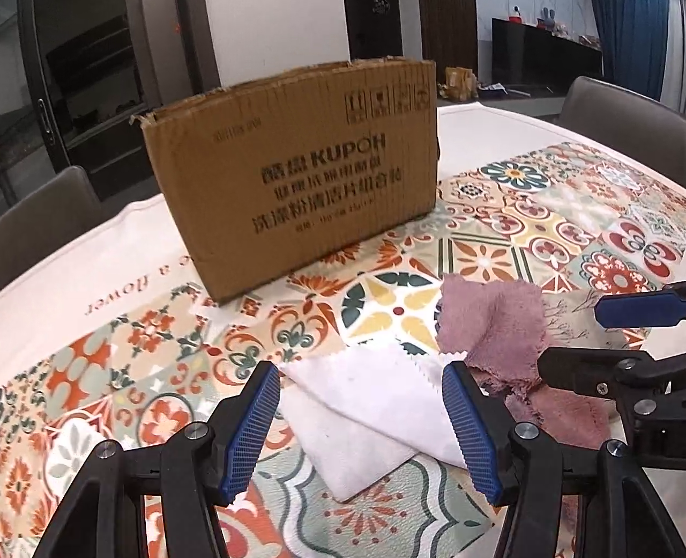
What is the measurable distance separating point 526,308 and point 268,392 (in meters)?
0.159

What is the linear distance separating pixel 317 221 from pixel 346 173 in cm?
4.4

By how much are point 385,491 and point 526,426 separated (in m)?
0.100

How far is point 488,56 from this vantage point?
7.735ft

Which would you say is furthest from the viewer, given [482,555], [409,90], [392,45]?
[392,45]

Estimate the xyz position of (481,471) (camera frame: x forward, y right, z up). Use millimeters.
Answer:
(71, 36, -51)

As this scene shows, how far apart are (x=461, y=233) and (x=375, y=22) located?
3211mm

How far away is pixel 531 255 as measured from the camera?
0.841ft

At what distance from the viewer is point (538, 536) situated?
4.0cm

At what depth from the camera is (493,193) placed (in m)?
0.342

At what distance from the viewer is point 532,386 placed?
0.465ft

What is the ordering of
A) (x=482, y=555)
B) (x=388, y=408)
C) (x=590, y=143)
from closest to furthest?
(x=482, y=555) < (x=388, y=408) < (x=590, y=143)

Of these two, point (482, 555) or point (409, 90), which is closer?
point (482, 555)

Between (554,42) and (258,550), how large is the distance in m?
4.241

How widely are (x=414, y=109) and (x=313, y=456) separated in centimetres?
25.8

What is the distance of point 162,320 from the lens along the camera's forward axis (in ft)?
0.836

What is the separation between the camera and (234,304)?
0.845 ft

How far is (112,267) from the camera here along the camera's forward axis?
0.336 meters

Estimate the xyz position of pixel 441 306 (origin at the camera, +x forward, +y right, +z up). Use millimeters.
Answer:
(227, 70, -19)

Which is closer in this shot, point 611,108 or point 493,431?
point 493,431

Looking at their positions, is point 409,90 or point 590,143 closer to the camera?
point 409,90

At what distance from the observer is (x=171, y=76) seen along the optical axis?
109.9 centimetres

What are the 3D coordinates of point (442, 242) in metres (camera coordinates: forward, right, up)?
(0.285, 0.089, 0.033)
